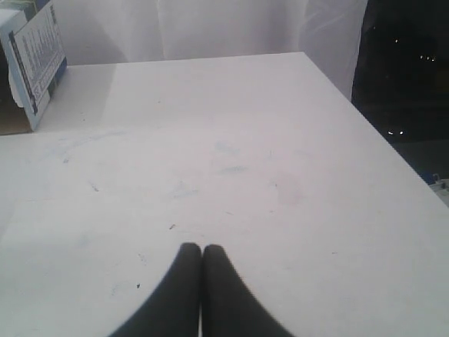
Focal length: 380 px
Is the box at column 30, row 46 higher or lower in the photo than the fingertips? higher
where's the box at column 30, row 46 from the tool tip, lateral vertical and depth left: 0.19 m / up: 0.05 m / forward: 0.36 m
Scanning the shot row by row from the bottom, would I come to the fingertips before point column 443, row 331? no
